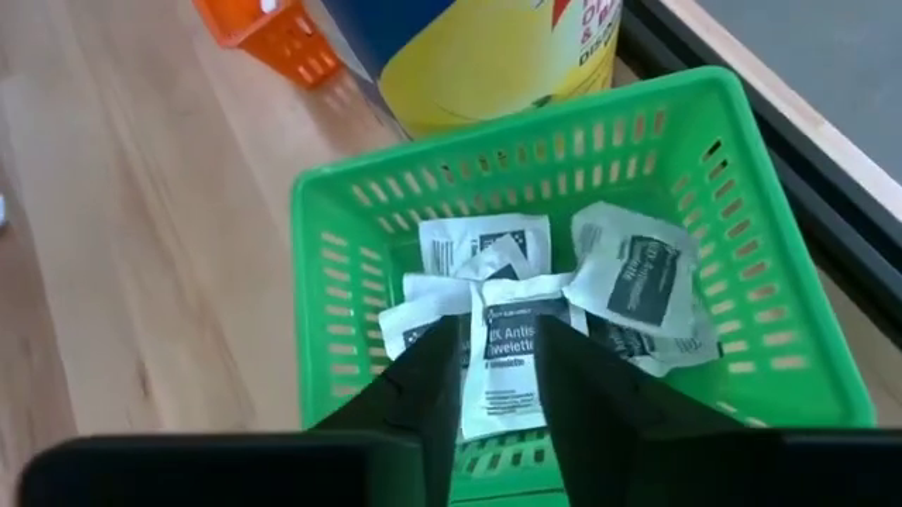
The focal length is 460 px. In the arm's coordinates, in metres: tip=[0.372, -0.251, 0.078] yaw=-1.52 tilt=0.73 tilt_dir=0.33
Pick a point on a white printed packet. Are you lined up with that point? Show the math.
White printed packet: at (503, 364)
Going straight down, the gripper lands at: (534, 363)
Offset right in the picture ≈ -0.009 m
Offset up in the picture ≈ -0.003 m
Picture right, in the arm's axes = (cos(yaw), sin(yaw)) = (cos(-1.52), sin(-1.52)) = (0.051, -0.999)
Picture up, in the arm's axes = (-sin(yaw), cos(yaw)) = (0.999, 0.051)
Move = offset right · picture right + offset up · picture up = -0.009 · (0.051, -0.999) + (-0.003) · (0.999, 0.051) = (-0.003, 0.009) m
Target = tip + move = (0.372, -0.251) + (-0.003, 0.009) = (0.369, -0.242) m
Distance to move = √((-0.003)² + 0.009²) = 0.009 m
Lined up (within 0.02 m)? 0.009 < 0.02, so yes
